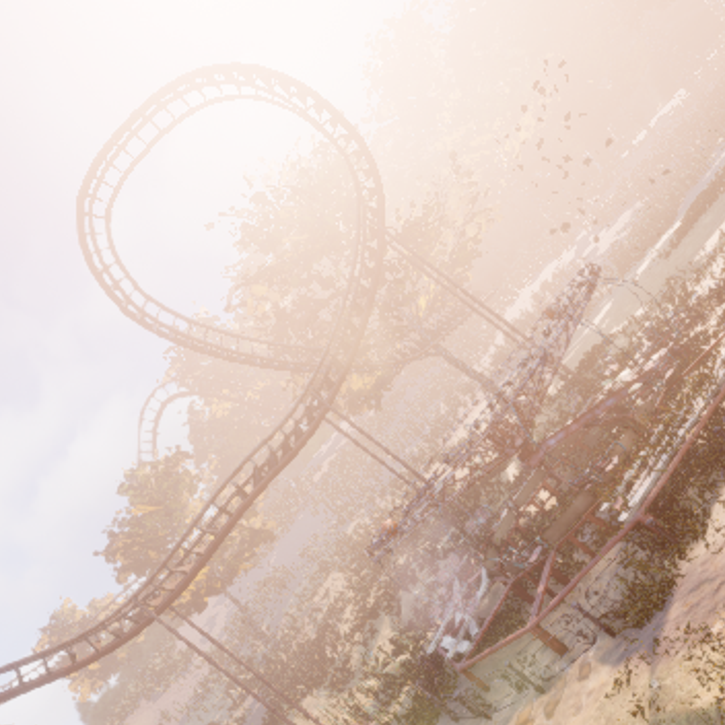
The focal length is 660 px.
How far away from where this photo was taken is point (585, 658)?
11.5 metres

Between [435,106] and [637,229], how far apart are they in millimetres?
29898

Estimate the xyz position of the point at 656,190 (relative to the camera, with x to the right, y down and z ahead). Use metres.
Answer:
(21.64, -12.28, 49.35)

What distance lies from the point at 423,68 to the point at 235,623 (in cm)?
5448

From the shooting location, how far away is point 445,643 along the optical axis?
1717 cm

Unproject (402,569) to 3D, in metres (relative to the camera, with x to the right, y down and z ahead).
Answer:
(2.07, 10.52, 32.01)

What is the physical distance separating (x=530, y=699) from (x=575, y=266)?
45.7 meters

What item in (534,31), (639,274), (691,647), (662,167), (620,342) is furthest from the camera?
(534,31)

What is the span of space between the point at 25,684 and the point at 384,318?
23.2 m

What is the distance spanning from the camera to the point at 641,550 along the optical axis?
12.1 metres

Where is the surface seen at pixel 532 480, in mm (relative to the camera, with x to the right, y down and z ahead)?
(5605, 3955, 21022)

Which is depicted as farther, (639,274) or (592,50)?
(592,50)

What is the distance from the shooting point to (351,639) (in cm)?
3230

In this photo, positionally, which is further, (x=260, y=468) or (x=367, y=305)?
(x=367, y=305)

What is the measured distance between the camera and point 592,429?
22.7 metres

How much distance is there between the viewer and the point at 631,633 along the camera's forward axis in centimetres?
1055

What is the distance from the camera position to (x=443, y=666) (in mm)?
18974

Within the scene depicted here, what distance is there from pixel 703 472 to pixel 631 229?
134 ft

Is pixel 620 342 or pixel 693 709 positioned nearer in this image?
pixel 693 709

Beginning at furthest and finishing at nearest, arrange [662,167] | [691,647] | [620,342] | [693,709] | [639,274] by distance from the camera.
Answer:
[662,167] → [639,274] → [620,342] → [691,647] → [693,709]

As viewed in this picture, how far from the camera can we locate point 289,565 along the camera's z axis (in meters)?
60.1

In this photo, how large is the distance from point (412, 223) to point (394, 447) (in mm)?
31477

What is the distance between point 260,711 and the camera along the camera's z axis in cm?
3771
